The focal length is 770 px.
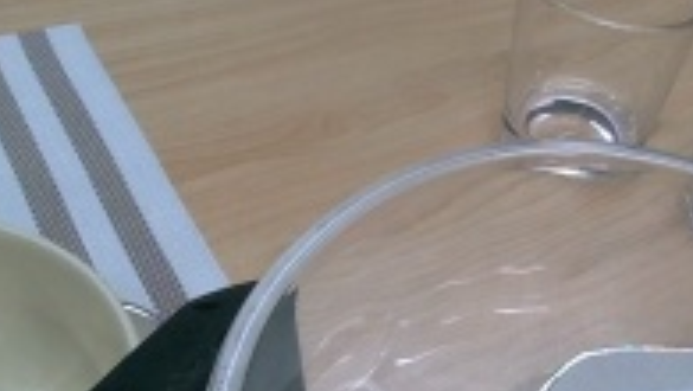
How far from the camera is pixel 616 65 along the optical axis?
27.4 centimetres

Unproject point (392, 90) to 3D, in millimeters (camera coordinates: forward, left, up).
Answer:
(368, -23, 48)

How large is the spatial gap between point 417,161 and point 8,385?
180 millimetres

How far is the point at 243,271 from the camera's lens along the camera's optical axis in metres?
0.289

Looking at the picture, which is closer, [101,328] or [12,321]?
[101,328]

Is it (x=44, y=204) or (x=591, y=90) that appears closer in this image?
(x=591, y=90)

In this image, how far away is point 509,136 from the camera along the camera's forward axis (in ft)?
1.106

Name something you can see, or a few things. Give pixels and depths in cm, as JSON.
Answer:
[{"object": "tumblers", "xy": [613, 37], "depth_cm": 26.5}]

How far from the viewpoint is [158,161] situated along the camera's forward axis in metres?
0.329

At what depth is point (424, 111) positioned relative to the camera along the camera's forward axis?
35.7 cm

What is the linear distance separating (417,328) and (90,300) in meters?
0.109

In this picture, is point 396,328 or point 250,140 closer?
point 396,328

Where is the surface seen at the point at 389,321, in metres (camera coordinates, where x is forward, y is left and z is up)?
(0.110, -0.006, -0.018)

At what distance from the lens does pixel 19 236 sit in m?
0.206

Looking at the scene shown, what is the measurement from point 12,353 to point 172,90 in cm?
16.1

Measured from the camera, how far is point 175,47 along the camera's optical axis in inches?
15.07

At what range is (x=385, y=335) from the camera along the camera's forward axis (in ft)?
0.366

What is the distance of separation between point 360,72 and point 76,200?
0.453ft
